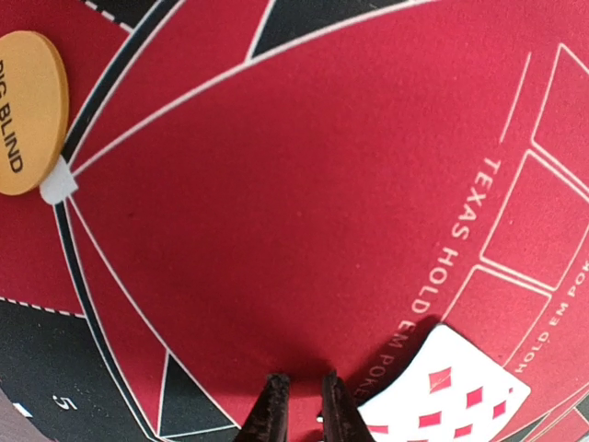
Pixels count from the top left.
Input: Need the closer of the spot at pixel (168, 321) and the spot at pixel (483, 64) to the camera. Format: JSON
Output: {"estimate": "spot at pixel (483, 64)"}
Input: What distance is the spot at pixel (202, 292) from the camera at (mm)? Roughly is fine. Format: JSON
Output: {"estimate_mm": 80}
Input: Depth estimate for the spot at pixel (92, 397), please. Use mm. Roughly is fine. Format: JSON
Output: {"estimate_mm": 97}
Input: Give the depth of the spot at pixel (271, 170) relative to the camera. Use mm. Roughly is fine. Format: JSON
Output: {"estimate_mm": 70}
Input: Am I right that the spot at pixel (543, 370) is closer to the camera than the spot at pixel (42, 314), or not? Format: JSON
Output: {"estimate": false}
Input: Determine the distance from the spot at pixel (42, 314) to the spot at pixel (202, 292). Use mm. Roughly is fine. Format: JSON
Output: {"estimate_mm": 69}
Input: Length of the straight line joining the spot at pixel (483, 64) and the spot at pixel (543, 370) (mm)? Roughly is fine. Format: JSON
Output: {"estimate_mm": 131}
